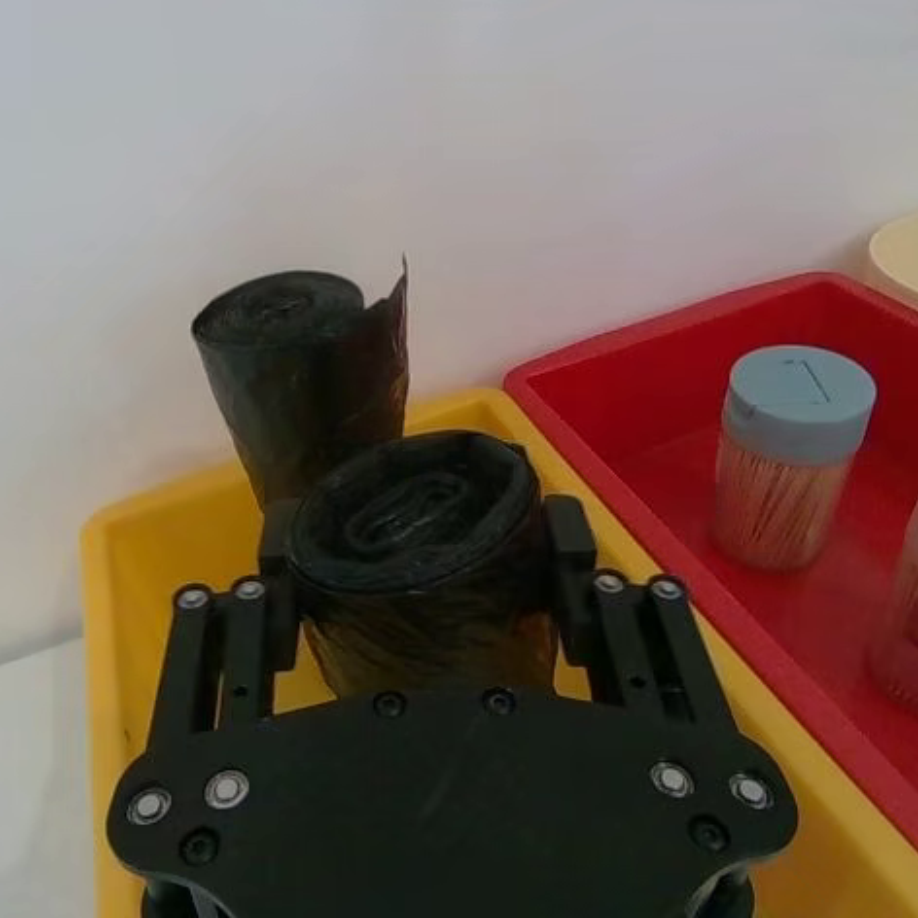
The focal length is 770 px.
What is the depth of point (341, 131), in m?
0.289
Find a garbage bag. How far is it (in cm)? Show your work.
Position in the image: (308, 364)
Edges: (220, 407), (406, 343)
Size in the image = √((406 - 220)² + (407 - 343)²) = 197 px
Real size ≈ 5.8 cm
Distance = focal length · real size / size in the image = 770 · 5.8 / 197 = 22.7 cm
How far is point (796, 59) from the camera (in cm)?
35.0
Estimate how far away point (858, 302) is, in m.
0.369
